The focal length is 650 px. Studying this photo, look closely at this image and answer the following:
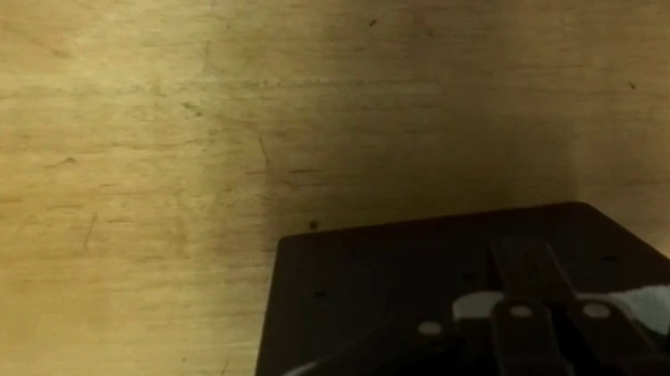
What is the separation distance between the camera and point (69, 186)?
27.5 centimetres

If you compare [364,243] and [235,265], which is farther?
[235,265]

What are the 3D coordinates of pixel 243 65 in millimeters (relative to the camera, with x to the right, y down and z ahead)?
(-36, -48, 264)

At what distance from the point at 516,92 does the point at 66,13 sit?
7.03 inches

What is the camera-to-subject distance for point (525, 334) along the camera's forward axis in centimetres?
10.5

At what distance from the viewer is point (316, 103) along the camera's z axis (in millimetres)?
269

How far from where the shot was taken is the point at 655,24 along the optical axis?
10.36 inches

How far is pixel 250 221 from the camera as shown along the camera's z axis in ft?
0.920

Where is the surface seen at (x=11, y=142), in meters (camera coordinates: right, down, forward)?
(-0.125, -0.018, 0.270)

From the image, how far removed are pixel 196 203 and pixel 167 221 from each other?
14 millimetres

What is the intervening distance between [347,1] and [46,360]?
19.8 centimetres

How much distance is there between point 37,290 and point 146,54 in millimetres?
110

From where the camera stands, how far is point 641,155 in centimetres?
27.7

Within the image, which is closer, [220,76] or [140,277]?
[220,76]

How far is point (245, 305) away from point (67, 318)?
0.242 ft

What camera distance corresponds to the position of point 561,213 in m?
0.271

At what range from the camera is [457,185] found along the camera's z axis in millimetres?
279

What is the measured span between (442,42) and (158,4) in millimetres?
111

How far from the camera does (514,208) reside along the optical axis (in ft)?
0.924

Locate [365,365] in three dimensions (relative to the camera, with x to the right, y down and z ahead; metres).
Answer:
(0.005, 0.028, 0.102)

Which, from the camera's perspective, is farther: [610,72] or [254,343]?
[254,343]
